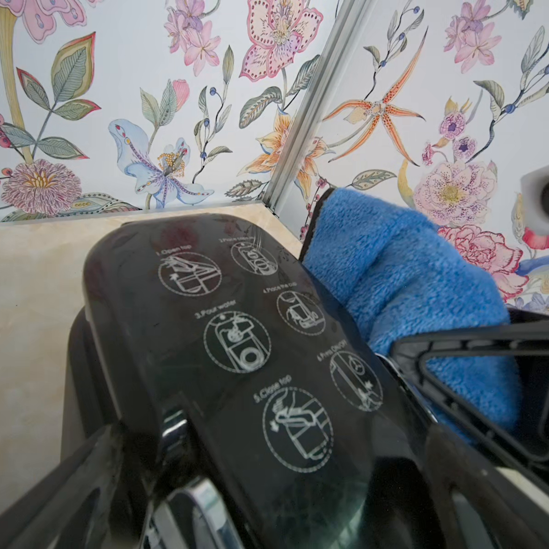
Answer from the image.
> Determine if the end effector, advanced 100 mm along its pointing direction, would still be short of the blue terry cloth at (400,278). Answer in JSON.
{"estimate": false}
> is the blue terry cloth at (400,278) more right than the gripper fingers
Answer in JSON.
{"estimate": true}
